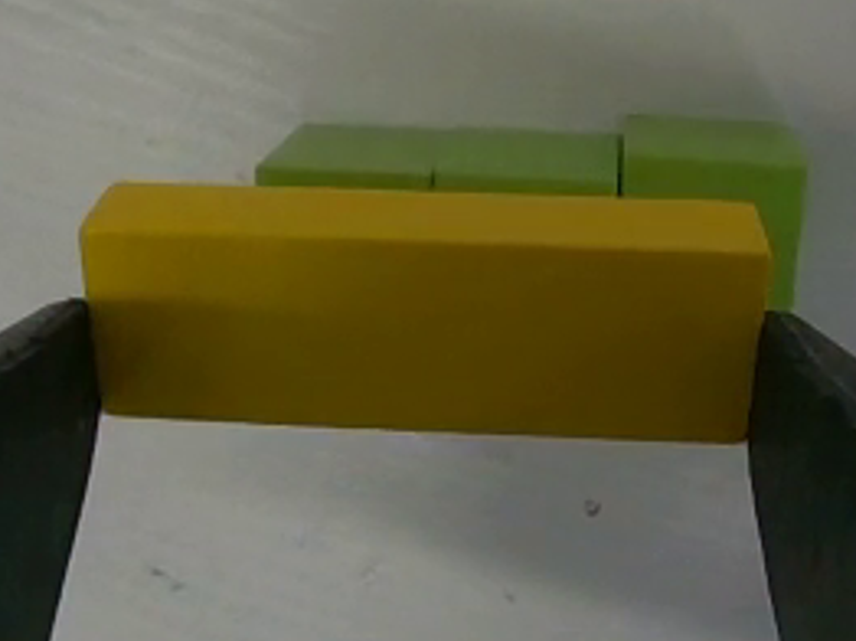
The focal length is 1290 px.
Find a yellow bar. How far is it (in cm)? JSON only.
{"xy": [249, 302], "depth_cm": 14.0}
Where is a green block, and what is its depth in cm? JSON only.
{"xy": [481, 155], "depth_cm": 18.5}
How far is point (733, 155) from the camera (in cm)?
17.4
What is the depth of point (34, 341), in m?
0.131
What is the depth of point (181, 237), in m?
0.138
